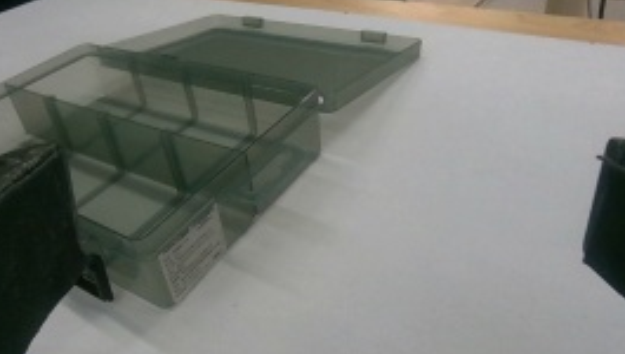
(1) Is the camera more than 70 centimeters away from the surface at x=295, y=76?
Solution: No
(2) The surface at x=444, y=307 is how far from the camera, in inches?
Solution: The depth is 7.8 inches.
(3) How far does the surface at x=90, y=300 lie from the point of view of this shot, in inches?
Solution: Its depth is about 8.5 inches.
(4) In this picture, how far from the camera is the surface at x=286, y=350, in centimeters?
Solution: Close to 19.0 centimeters.
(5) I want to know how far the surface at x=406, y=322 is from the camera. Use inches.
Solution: Maybe 7.7 inches.
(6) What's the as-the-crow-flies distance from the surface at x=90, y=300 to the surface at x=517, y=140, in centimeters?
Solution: I get 22.8 centimeters.
